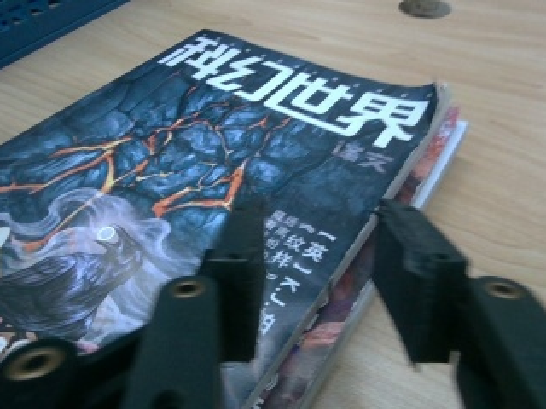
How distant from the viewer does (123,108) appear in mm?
212

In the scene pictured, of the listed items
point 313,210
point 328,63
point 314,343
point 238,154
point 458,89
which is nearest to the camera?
point 314,343

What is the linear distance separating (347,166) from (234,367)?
10.0cm

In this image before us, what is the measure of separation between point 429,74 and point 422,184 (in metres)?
0.14

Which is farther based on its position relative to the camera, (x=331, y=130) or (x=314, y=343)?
(x=331, y=130)

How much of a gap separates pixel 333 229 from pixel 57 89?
0.26 m

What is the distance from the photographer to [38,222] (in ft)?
0.53

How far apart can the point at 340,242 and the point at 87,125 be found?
151 mm

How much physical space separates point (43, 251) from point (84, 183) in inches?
1.47

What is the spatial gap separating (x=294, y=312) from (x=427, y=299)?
0.07 metres

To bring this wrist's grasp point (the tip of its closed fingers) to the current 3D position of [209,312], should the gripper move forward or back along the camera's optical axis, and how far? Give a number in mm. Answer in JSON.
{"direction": "back", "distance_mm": 48}

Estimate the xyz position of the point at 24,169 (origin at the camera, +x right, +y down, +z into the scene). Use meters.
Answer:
(-0.120, -0.017, 0.183)

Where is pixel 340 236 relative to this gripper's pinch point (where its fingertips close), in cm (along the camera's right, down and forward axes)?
(1.3, 0.6, 3.4)

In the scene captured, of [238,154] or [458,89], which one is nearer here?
[238,154]

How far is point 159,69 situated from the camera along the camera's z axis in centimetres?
23.7

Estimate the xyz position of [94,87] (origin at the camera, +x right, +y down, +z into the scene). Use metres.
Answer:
(-0.137, -0.090, 0.291)

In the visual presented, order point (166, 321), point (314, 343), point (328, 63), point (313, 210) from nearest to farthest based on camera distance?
point (166, 321), point (314, 343), point (313, 210), point (328, 63)

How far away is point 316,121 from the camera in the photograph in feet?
0.64

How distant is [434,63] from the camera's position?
284mm

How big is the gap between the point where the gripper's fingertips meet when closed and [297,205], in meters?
0.05

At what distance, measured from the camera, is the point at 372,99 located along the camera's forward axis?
0.660ft

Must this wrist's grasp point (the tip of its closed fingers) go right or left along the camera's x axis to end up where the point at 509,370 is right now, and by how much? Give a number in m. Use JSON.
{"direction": "right", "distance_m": 0.019}

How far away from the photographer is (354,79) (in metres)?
0.22

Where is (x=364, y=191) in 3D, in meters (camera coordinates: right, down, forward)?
(0.040, -0.006, 0.160)

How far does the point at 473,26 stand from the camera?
32.1 centimetres

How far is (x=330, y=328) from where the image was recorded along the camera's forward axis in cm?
13.1

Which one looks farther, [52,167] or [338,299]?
[52,167]
